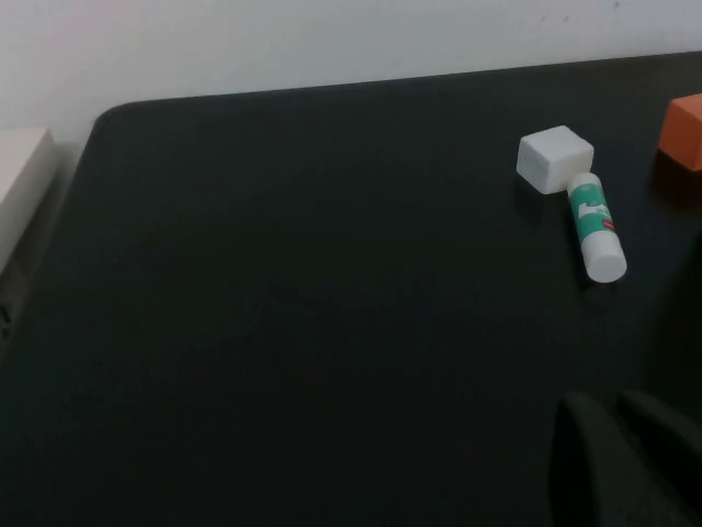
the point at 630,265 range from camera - 371 millimeters
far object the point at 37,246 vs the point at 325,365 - the point at 37,246
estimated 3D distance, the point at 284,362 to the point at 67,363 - 107 millimeters
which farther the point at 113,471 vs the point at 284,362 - the point at 284,362
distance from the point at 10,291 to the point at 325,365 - 306 millimeters
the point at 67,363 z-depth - 330 millimeters
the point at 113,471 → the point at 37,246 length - 328 millimeters
